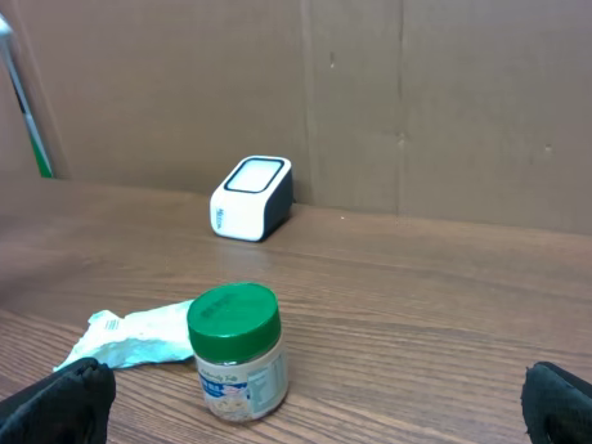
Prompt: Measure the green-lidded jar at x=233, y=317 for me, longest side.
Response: Approximately 100 mm

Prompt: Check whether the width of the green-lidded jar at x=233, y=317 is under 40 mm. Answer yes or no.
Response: No

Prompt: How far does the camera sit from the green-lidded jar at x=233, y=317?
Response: Approximately 292 mm

